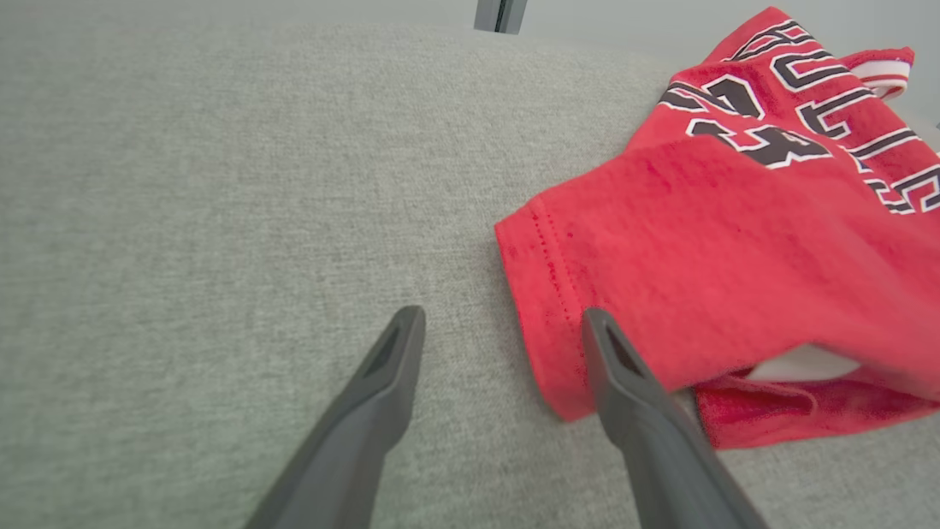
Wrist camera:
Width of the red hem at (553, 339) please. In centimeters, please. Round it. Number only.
2
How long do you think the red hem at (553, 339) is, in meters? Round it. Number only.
0.06
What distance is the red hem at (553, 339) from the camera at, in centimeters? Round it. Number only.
11
